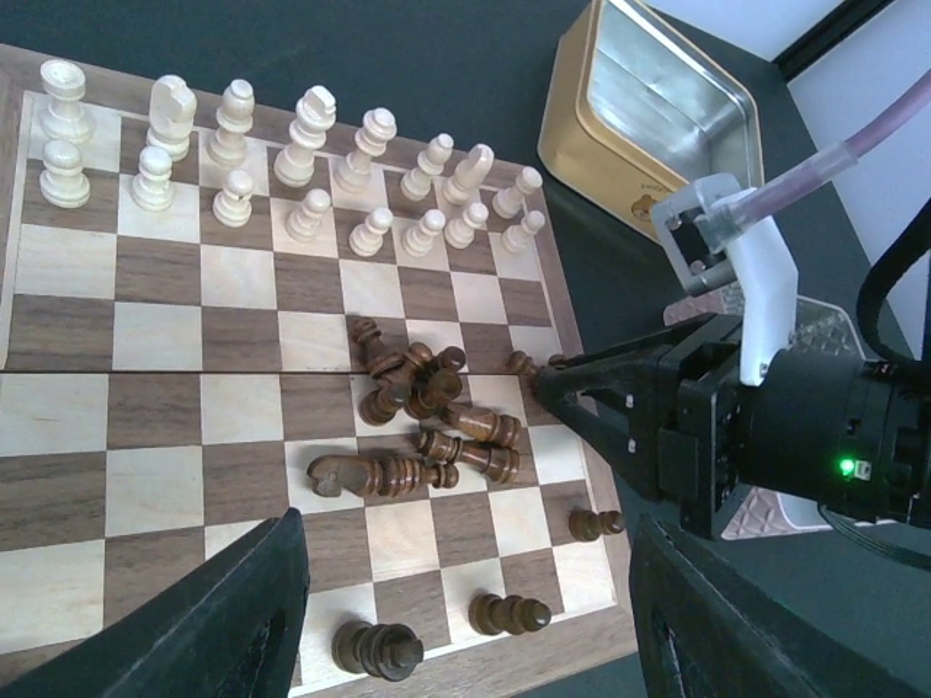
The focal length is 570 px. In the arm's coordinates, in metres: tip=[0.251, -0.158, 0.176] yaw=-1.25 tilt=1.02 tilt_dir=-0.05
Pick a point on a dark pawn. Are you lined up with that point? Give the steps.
Dark pawn: at (492, 614)
Going straight down, the gripper lands at: (272, 595)
Gap right in the picture ≈ 0.086 m
Gap up in the picture ≈ -0.003 m
Picture right, in the arm's axes = (cos(yaw), sin(yaw)) = (cos(-1.25), sin(-1.25)) = (0.315, -0.949)
Picture up, in the arm's axes = (-sin(yaw), cos(yaw)) = (0.949, 0.315)
Move = gap right × picture right + gap up × picture up = 0.086 × (0.315, -0.949) + (-0.003) × (0.949, 0.315) = (0.024, -0.083) m
New position = tip + move = (0.251, -0.158) + (0.024, -0.083) = (0.275, -0.241) m
Length of the move = √(0.024² + (-0.083)²) = 0.086 m
Lined up (within 0.02 m)? 0.086 ≥ 0.02, so no
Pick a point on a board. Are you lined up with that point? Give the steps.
Board: at (182, 367)
Going straight down, the gripper lands at: (272, 595)
Gap right in the picture ≈ -0.048 m
Gap up in the picture ≈ 0.079 m
Picture right, in the arm's axes = (cos(yaw), sin(yaw)) = (cos(-1.25), sin(-1.25)) = (0.315, -0.949)
Picture up, in the arm's axes = (-sin(yaw), cos(yaw)) = (0.949, 0.315)
Move = gap right × picture right + gap up × picture up = -0.048 × (0.315, -0.949) + 0.079 × (0.949, 0.315) = (0.060, 0.070) m
New position = tip + move = (0.251, -0.158) + (0.060, 0.070) = (0.311, -0.088) m
Length of the move = √(0.060² + 0.070²) = 0.092 m
Lined up (within 0.02 m)? 0.092 ≥ 0.02, so no
